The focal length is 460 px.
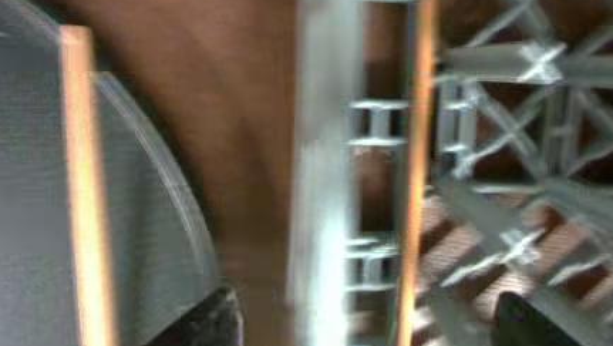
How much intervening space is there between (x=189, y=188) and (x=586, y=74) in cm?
18.0

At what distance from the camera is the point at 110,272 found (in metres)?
0.23

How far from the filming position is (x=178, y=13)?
0.21 metres

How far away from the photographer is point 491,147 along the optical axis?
0.20 metres

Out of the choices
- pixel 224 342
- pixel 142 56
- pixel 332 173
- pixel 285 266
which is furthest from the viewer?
pixel 285 266

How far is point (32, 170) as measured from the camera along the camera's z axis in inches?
8.58

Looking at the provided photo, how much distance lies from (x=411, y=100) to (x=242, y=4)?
87mm

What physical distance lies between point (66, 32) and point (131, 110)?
3.9 cm

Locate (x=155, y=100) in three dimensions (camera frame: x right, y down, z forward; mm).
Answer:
(-67, -33, 215)

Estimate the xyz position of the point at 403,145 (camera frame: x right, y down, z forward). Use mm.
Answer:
(43, -12, 200)

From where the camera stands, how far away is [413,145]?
195 mm

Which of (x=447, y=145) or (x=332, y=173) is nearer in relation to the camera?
(x=332, y=173)

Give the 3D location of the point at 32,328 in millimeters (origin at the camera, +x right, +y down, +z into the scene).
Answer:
(-126, 72, 234)

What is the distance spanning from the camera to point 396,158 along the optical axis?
20.3 centimetres

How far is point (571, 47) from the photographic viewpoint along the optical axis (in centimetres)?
19.3

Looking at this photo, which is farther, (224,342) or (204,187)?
(204,187)

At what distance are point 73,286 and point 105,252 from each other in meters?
0.02

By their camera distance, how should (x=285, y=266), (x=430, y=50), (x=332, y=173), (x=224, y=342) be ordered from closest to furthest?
(x=224, y=342), (x=332, y=173), (x=430, y=50), (x=285, y=266)

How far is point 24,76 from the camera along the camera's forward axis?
208mm

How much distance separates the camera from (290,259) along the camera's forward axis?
230 millimetres

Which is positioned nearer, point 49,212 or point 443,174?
point 443,174

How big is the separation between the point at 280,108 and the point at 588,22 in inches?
5.73

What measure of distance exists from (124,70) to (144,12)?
0.089 feet
